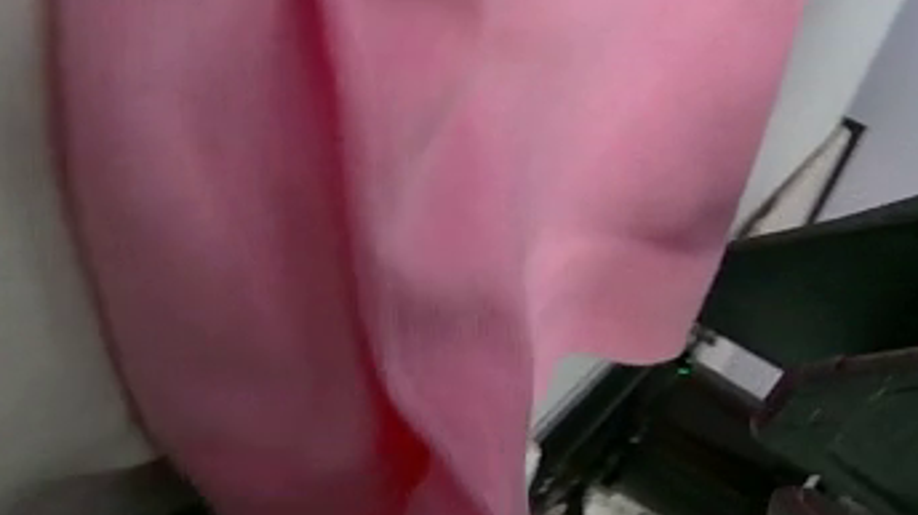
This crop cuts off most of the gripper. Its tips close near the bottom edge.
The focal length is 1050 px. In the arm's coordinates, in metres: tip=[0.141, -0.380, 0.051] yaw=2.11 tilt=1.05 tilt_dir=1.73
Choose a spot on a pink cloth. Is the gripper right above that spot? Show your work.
Pink cloth: pixel (428, 6)
Spot straight below the gripper: (330, 388)
Offset right in the image ≈ 0.022 m
Offset up in the image ≈ 0.071 m
Image right, in the arm's axes = (cos(yaw), sin(yaw)) = (cos(2.11), sin(2.11)) = (-0.513, 0.858)
Image up, in the arm's axes = (-sin(yaw), cos(yaw)) = (-0.858, -0.513)
Move = offset right * image right + offset up * image up = 0.022 * (-0.513, 0.858) + 0.071 * (-0.858, -0.513) = (-0.072, -0.018) m
New position = tip + move = (0.141, -0.380) + (-0.072, -0.018) = (0.069, -0.398) m
Distance to move = sqrt((-0.072)^2 + (-0.018)^2) = 0.074 m
Lined up (within 0.02 m)? 0.074 >= 0.02, so no
